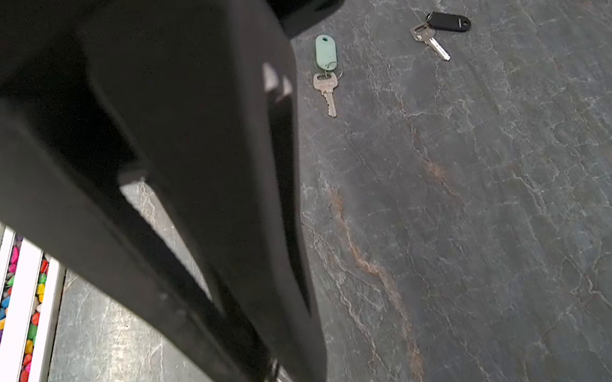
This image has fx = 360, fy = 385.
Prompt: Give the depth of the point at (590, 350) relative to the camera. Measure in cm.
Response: 31.9 cm

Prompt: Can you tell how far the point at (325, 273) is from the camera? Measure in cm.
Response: 31.6 cm

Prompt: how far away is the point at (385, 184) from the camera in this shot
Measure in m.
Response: 0.359 m

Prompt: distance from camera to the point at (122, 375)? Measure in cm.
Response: 26.0 cm

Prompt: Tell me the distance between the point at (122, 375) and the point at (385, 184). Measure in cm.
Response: 27.9 cm

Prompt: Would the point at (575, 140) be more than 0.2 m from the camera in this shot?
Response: Yes

